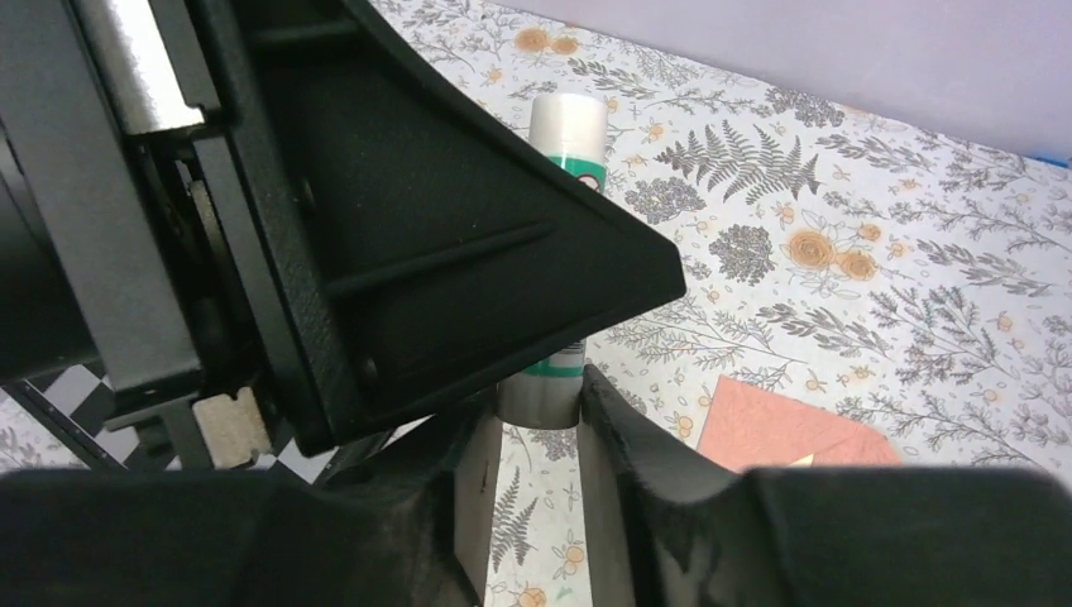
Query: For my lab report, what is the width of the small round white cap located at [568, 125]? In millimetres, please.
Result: 17 mm
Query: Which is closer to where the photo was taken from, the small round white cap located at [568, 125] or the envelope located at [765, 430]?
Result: The small round white cap
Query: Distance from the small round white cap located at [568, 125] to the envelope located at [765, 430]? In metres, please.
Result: 0.379 m
